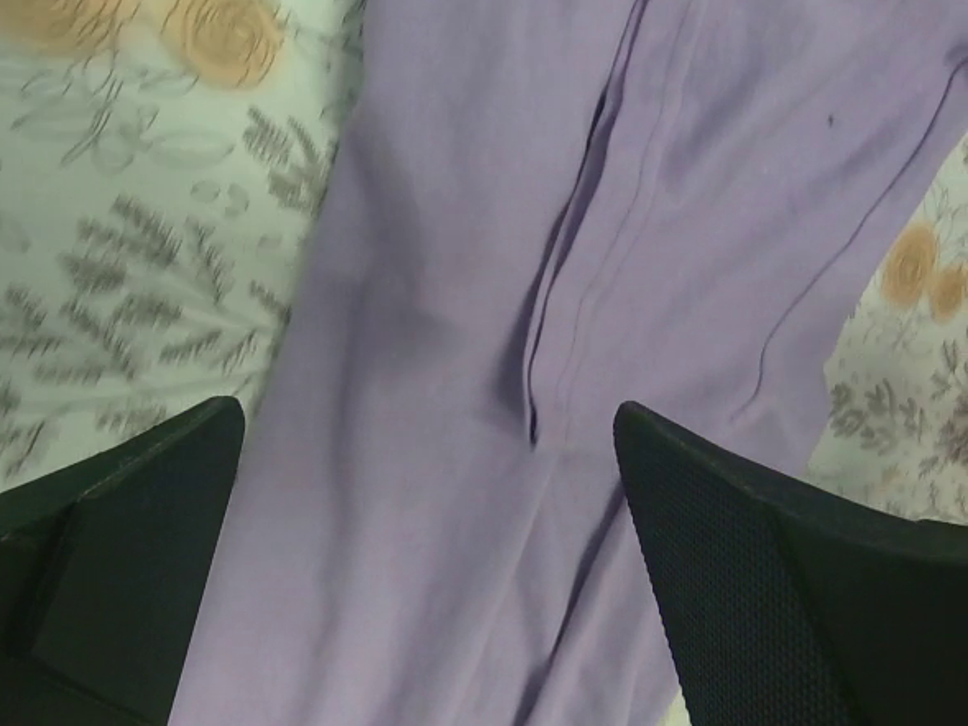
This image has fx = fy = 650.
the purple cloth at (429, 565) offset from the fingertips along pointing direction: 0.5 cm.
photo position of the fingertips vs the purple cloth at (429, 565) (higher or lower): Higher.
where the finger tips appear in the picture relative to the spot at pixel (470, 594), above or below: Above.
